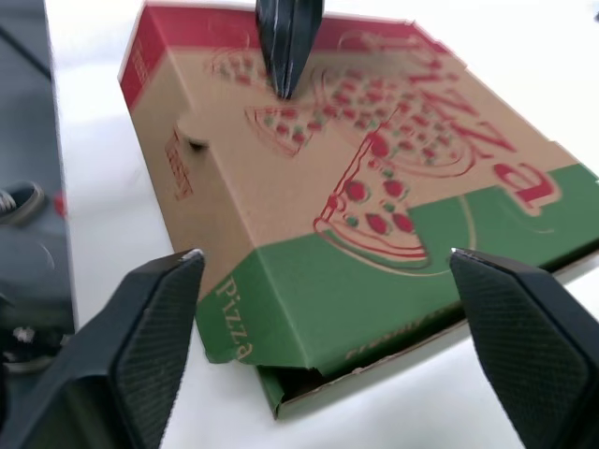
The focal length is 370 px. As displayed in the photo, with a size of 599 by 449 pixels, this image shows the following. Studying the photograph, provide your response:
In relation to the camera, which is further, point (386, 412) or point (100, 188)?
point (100, 188)

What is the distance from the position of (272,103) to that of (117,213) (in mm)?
122

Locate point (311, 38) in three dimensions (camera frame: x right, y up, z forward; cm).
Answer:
(0.5, 9.2, 17.9)

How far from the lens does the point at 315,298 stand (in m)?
0.119

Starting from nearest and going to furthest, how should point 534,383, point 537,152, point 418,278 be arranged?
1. point 534,383
2. point 418,278
3. point 537,152

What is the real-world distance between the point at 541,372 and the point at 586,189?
188 mm

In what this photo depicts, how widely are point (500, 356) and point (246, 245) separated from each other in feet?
0.271

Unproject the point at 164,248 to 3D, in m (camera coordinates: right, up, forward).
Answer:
(-0.079, -0.013, 0.213)

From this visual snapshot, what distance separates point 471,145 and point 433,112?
2.9cm

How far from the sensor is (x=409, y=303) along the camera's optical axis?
0.421 feet

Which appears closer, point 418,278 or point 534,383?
point 534,383

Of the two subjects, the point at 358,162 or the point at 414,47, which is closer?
the point at 358,162

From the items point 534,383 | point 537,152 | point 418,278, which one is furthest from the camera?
point 537,152

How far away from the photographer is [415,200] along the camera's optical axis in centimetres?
16.1

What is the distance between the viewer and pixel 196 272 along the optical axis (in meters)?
0.097

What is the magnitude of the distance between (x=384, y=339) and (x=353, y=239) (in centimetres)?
3.7

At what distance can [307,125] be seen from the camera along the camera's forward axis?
17.2cm

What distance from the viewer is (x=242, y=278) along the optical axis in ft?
0.428

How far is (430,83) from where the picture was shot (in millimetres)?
235

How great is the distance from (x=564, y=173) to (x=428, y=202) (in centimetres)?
10.9

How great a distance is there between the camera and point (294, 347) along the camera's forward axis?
0.110 metres

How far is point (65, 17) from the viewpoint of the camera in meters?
0.329

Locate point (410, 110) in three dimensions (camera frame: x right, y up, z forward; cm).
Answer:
(6.3, 6.5, 20.7)
